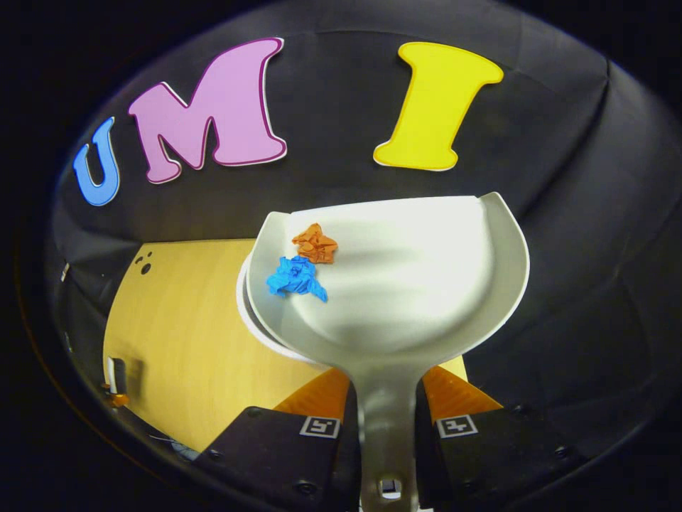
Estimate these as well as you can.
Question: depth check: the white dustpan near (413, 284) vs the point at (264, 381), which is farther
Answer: The point at (264, 381).

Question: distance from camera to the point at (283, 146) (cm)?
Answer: 37 centimetres.

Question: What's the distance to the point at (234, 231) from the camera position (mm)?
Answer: 618 millimetres.

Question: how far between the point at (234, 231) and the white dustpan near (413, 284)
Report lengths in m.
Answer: 0.60 metres.

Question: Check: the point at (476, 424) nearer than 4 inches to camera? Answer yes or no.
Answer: Yes.

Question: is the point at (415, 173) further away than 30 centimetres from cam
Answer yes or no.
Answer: Yes.

